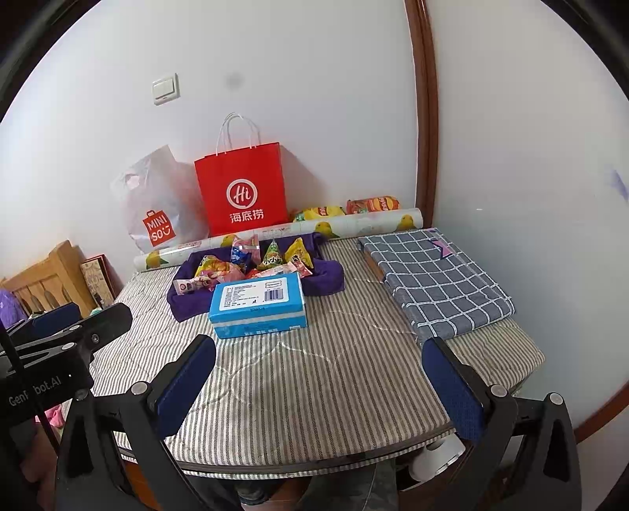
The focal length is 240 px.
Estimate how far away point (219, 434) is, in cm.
23.3
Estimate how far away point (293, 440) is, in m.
0.234
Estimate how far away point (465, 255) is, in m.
0.493
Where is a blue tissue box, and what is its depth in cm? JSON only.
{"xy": [267, 304], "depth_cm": 36.5}
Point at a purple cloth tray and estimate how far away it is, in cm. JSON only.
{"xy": [326, 279], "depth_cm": 45.4}
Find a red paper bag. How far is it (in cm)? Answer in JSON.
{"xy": [241, 183], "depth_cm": 58.6}
